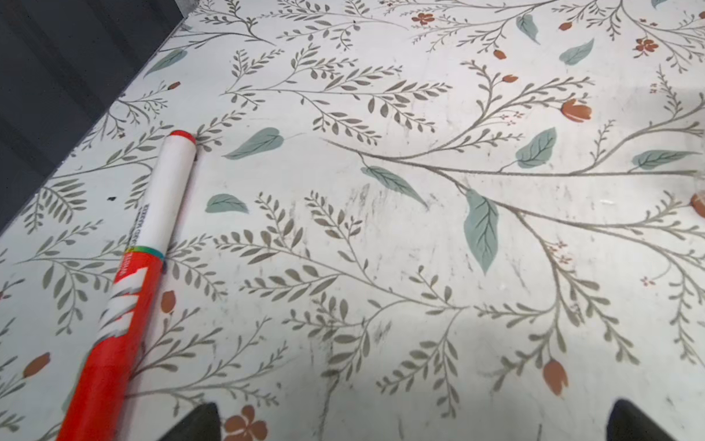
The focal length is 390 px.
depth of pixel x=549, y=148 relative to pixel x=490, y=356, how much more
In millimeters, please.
About 44 millimeters.
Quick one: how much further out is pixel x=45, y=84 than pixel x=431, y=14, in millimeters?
About 48 millimeters.
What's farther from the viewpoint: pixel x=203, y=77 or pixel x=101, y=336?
Pixel x=203, y=77.
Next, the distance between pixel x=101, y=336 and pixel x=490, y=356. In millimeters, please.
About 141 millimeters.
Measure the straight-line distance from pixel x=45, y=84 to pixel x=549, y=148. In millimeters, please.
About 347 millimeters.
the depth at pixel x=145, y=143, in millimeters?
About 242 millimeters.
